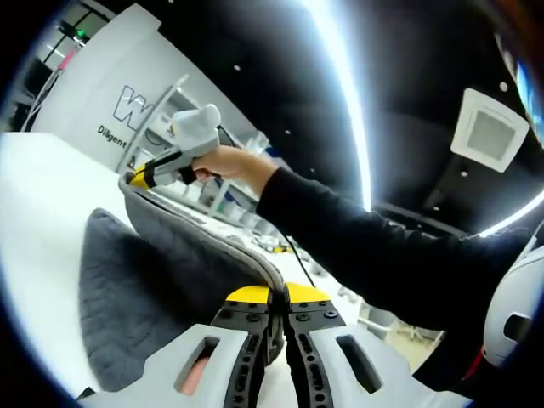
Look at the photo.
Please report the distance between the lens and pixel (351, 114). (Unit: meters)
2.01 m
Depth reading at pixel (218, 69), in meters?
2.21 m
For the log: distance between pixel (351, 114) and pixel (382, 138), in meters?
0.73 m
Pixel (427, 195) to pixel (218, 69), how far, in meters?
4.59 m
please estimate depth for pixel (382, 138)
(Unit: meters)
2.30 m
What is the distance between pixel (193, 82) and pixel (155, 105), measured point to point, in meters?
0.77 m
I'd like the distance from the camera to pixel (427, 195). (Unit: meters)
2.73 m
What's the camera depth reading for pixel (193, 82), in meters?
2.27 m
